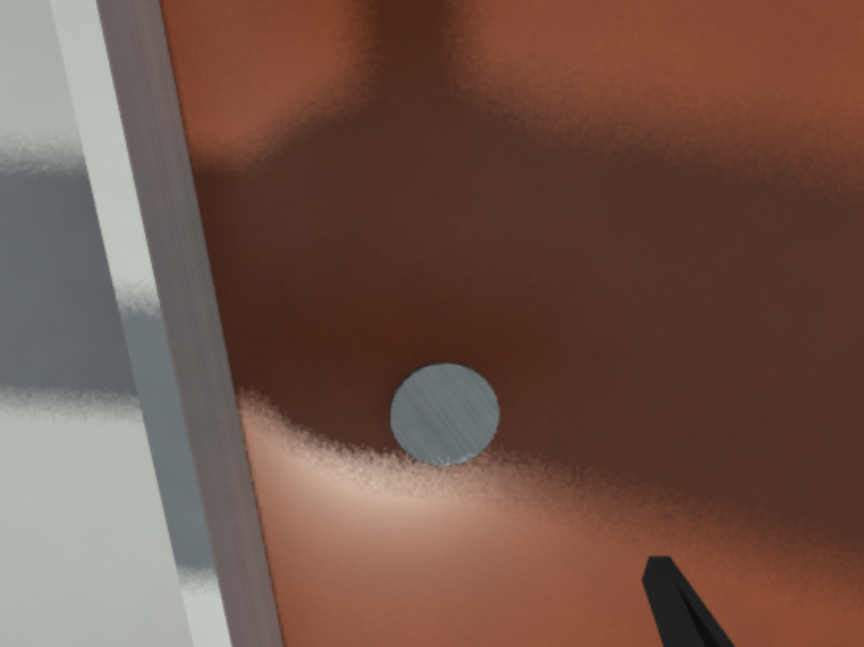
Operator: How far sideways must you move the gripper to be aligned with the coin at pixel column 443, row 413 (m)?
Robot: right: 0.027 m
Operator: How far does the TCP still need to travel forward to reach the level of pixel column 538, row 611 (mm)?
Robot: 39 mm
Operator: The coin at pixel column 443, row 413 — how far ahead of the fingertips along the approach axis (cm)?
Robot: 5.2 cm
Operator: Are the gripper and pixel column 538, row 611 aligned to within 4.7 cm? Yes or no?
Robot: no
